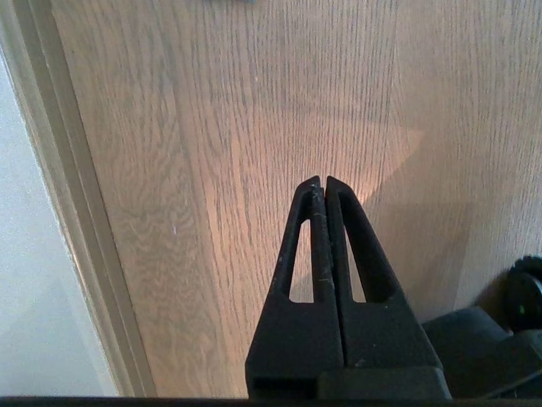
Of point [34, 33] and the point at [70, 215], which is a longer way from the camera? The point at [70, 215]
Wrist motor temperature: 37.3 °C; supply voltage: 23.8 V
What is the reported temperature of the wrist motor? The reported wrist motor temperature is 37.3 °C.
Say the depth of point [76, 226]. Roughly is fine. 44 cm
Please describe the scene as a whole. A brown surface with visible wood grain fills most of the view, with light and shadow falling across it. Along the left side runs a strip of brownish trim, beyond which lies a plain, pale grey-blue area. A black gripper extends from the bottom of the view, and a dark object is partly visible at the lower right.
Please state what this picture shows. The picture shows a black robotic gripper in front of a brown wood-grain surface with a strip of trim and a pale grey-blue area along the left side.
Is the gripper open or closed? The gripper is closed.
